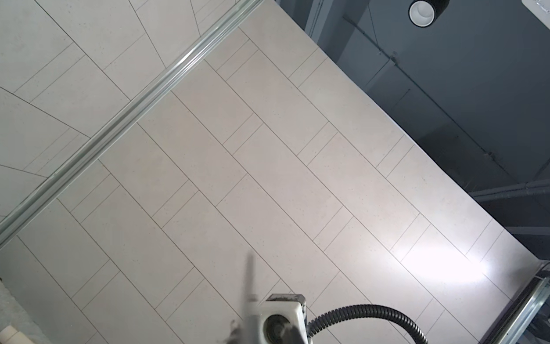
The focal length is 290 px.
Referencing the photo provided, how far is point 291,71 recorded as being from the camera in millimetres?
793

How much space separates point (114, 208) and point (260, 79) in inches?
19.34

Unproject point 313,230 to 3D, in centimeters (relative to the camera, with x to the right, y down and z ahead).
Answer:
(9.5, 14.1, 75.1)

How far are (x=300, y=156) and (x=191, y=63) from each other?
37.3cm

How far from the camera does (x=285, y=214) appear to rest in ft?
2.48

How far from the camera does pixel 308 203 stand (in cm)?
75.9

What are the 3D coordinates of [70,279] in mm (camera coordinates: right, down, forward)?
(-501, 244, 694)

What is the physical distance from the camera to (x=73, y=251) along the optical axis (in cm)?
70.5

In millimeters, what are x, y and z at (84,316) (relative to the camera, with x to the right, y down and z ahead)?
(-459, 325, 684)

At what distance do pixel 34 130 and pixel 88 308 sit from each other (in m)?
0.40

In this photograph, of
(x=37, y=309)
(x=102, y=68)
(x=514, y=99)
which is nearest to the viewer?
(x=102, y=68)

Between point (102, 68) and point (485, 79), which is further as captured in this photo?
point (485, 79)

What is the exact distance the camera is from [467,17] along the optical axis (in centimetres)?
184.6

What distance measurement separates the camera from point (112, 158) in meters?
0.75

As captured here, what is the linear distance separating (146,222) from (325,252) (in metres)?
0.46

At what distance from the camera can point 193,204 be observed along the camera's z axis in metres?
0.75

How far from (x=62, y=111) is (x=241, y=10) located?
1.595 ft

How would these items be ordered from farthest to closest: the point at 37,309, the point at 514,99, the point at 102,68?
the point at 514,99
the point at 37,309
the point at 102,68

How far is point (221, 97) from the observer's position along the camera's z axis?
2.582 ft

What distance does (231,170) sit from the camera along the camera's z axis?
767 millimetres

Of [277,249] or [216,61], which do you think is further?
[216,61]

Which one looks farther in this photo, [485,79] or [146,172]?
[485,79]

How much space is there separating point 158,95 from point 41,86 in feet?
0.92
